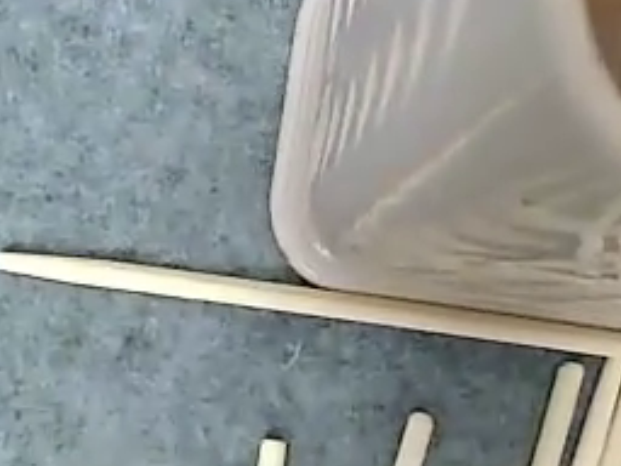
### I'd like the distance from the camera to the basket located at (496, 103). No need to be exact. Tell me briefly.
Estimated at 10 cm.

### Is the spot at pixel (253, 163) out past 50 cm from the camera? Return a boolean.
False

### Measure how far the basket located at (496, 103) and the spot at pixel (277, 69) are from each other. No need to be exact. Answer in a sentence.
It comes to 15 cm.

